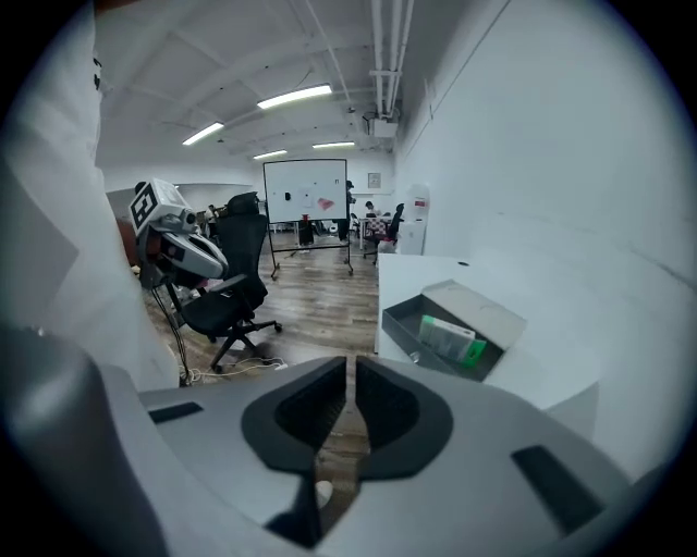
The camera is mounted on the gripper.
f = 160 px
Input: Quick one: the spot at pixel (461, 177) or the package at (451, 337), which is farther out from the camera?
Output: spot at pixel (461, 177)
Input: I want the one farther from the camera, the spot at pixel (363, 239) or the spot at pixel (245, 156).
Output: spot at pixel (245, 156)
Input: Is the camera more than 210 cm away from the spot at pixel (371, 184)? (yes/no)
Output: yes
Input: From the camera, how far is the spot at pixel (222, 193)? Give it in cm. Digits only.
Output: 440
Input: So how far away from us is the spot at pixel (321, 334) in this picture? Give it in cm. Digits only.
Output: 136
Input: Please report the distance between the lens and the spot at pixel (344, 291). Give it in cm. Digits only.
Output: 204
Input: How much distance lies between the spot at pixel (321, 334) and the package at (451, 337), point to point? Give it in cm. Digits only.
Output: 124
